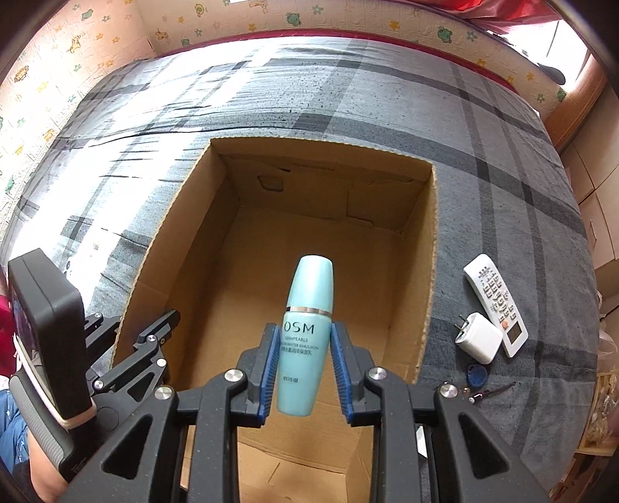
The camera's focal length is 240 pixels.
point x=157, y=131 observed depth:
40.6cm
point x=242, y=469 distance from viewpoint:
18.5cm
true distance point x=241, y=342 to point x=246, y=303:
4.3cm
